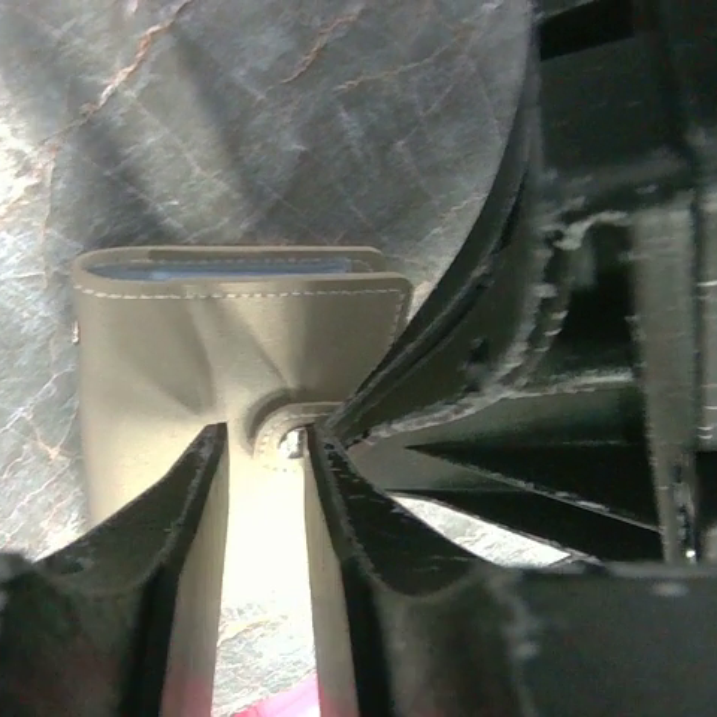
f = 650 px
Question: How far off is the card holder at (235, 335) from whoever took this picture? A rough figure will do.
Answer: 15cm.

Question: aligned with the card holder within 3.5cm? Reply YES or NO.
Answer: YES.

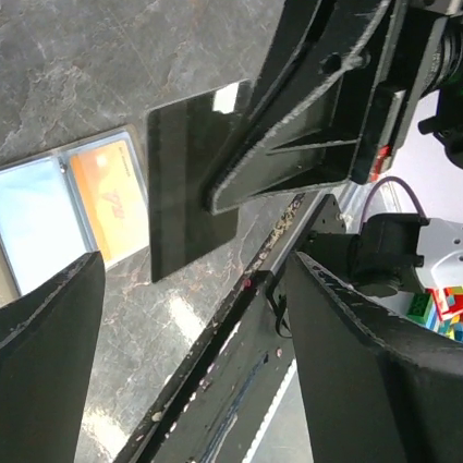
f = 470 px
Question: How far off is the orange-gold card from whoever took this picture? A rough figure will do.
Answer: 38cm.

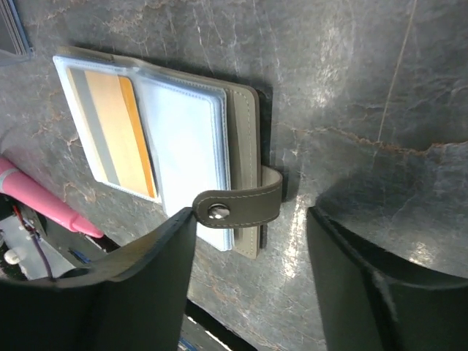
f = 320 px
Question: How far off is the pink tube from whoever took this picture? A rough figure will do.
Answer: 42cm.

